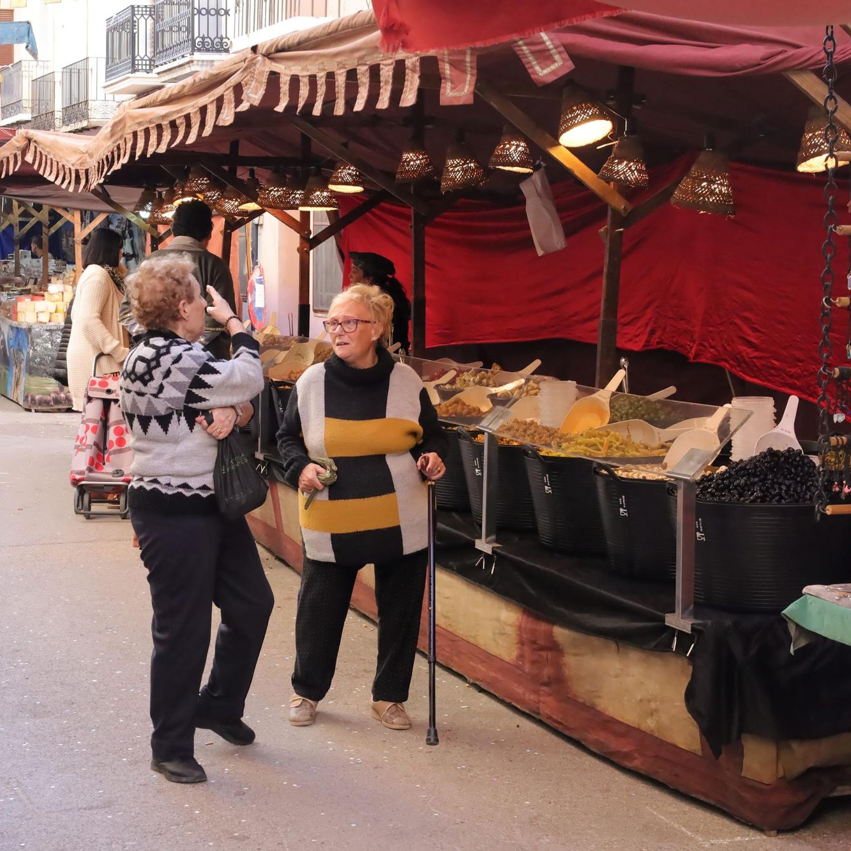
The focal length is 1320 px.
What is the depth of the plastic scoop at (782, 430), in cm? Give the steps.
Endpoints: (794, 395), (794, 450)
Physical size ≈ 20.1 cm
Apparent size = 450 − 395 = 55 px
Depth = focal length × physical size ÷ apparent size = 1320 × 20.1 ÷ 55 = 482.4 cm
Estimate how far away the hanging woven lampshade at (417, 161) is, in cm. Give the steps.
Endpoints: (415, 133), (415, 182)
Physical size ≈ 31.6 cm
Apparent size = 182 − 133 = 49 px
Depth = focal length × physical size ÷ apparent size = 1320 × 31.6 ÷ 49 = 851.3 cm
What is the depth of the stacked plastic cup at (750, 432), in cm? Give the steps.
Endpoints: (745, 396), (745, 459)
Physical size ≈ 25.0 cm
Apparent size = 459 − 396 = 63 px
Depth = focal length × physical size ÷ apparent size = 1320 × 25.0 ÷ 63 = 523.8 cm
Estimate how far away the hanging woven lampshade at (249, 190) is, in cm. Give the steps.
Endpoints: (250, 167), (256, 210)
Physical size ≈ 39.0 cm
Apparent size = √((256 − 250)² + (210 − 167)²) = 43 px
Depth = focal length × physical size ÷ apparent size = 1320 × 39.0 ÷ 43 = 1197.2 cm
